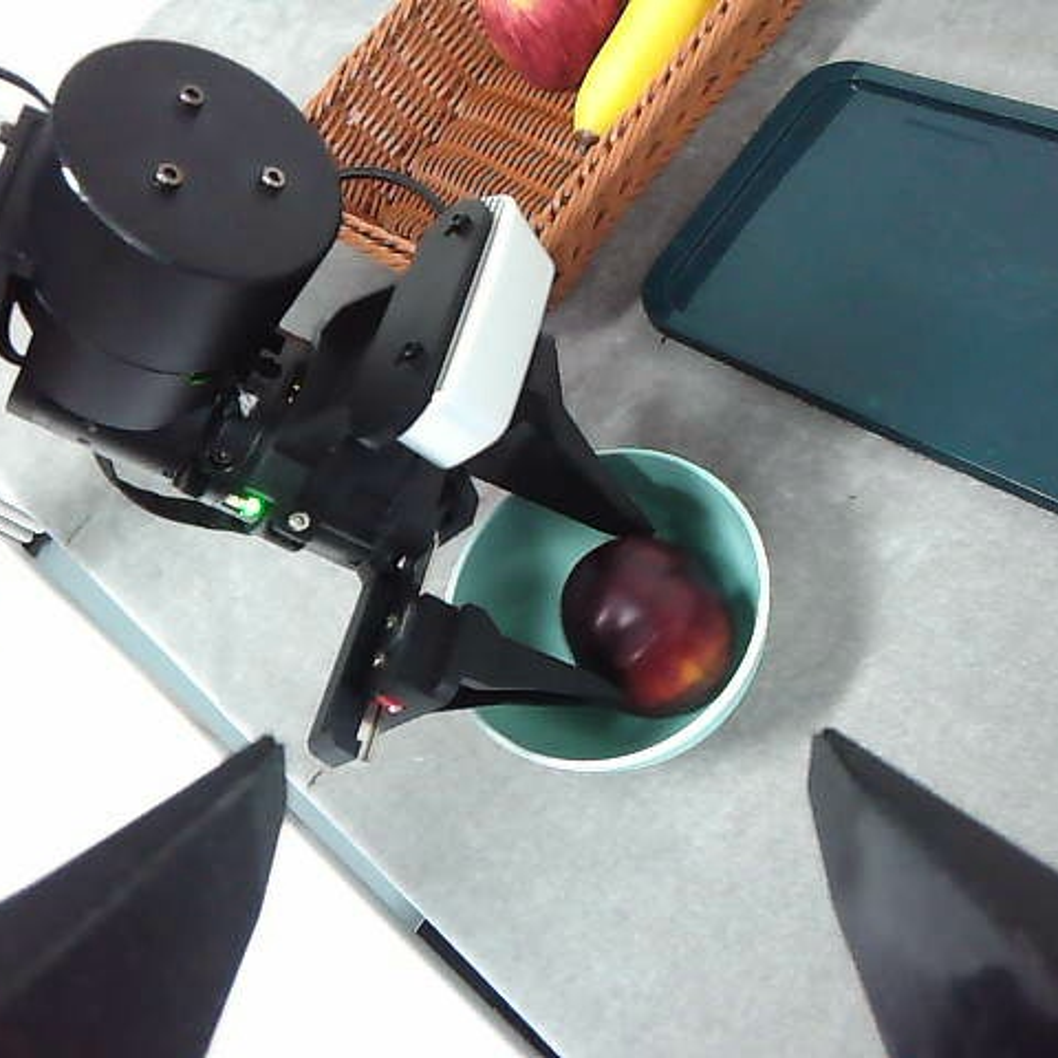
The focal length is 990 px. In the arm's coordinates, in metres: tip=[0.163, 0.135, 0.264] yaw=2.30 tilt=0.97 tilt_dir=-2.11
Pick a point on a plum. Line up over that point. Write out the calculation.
Plum: pixel (649, 622)
Spot straight below the gripper: (844, 982)
Gap right in the picture ≈ -0.037 m
Gap up in the picture ≈ 0.101 m
Picture right, in the arm's axes = (cos(yaw), sin(yaw)) = (cos(2.30), sin(2.30)) = (-0.666, 0.746)
Picture up, in the arm's axes = (-sin(yaw), cos(yaw)) = (-0.746, -0.666)
Move = gap right × picture right + gap up × picture up = -0.037 × (-0.666, 0.746) + 0.101 × (-0.746, -0.666) = (-0.051, -0.095) m
Target = tip + move = (0.163, 0.135) + (-0.051, -0.095) = (0.112, 0.040) m
Length of the move = √((-0.051)² + (-0.095)²) = 0.108 m
Lined up before moving (within 0.02 m)? 0.108 ≥ 0.02, so no
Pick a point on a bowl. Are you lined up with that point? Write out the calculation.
Bowl: pixel (532, 554)
Spot straight below the gripper: (844, 982)
Gap right in the picture ≈ -0.091 m
Gap up in the picture ≈ 0.152 m
Picture right, in the arm's axes = (cos(yaw), sin(yaw)) = (cos(2.30), sin(2.30)) = (-0.666, 0.746)
Picture up, in the arm's axes = (-sin(yaw), cos(yaw)) = (-0.746, -0.666)
Move = gap right × picture right + gap up × picture up = -0.091 × (-0.666, 0.746) + 0.152 × (-0.746, -0.666) = (-0.053, -0.169) m
Target = tip + move = (0.163, 0.135) + (-0.053, -0.169) = (0.110, -0.034) m
Length of the move = √((-0.053)² + (-0.169)²) = 0.177 m
Lined up (within 0.02 m)? 0.177 ≥ 0.02, so no
